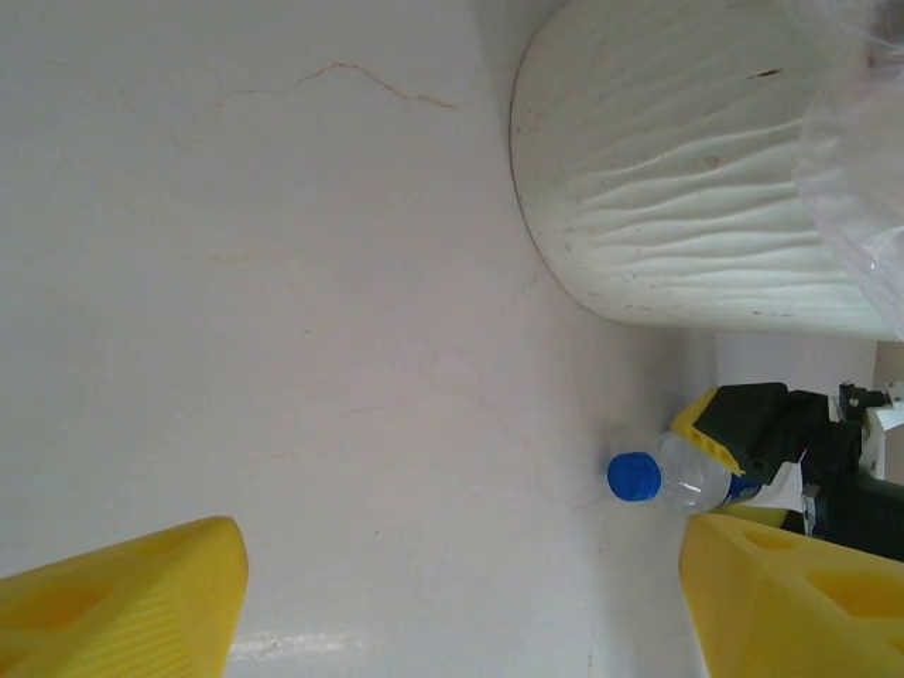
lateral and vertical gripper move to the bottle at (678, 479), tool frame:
14 centimetres to the right, then 15 centimetres down
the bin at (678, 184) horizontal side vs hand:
Right
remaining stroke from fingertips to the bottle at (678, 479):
20 centimetres
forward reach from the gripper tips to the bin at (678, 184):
18 centimetres
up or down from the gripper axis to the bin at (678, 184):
Up
